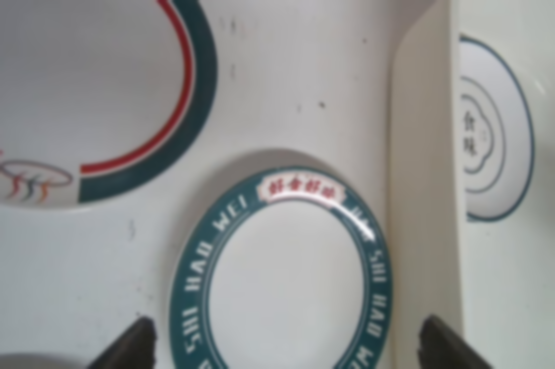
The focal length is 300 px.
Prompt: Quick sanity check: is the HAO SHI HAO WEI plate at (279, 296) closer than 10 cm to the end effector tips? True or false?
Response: false

